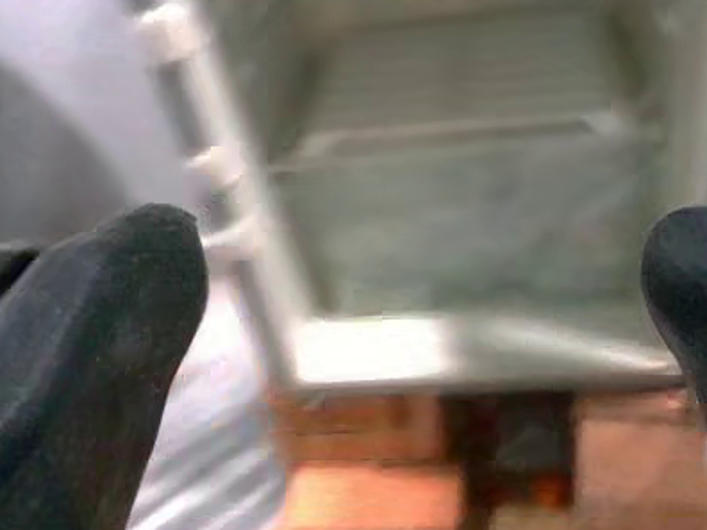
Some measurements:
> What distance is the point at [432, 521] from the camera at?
Approximately 846 mm.
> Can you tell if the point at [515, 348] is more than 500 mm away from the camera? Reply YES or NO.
YES.
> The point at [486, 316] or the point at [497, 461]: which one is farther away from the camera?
The point at [497, 461].
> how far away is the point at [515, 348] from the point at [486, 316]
Approximately 55 mm.
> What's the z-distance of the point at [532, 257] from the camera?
Approximately 774 mm.
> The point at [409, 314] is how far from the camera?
Approximately 841 mm.
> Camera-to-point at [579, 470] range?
Approximately 726 mm.
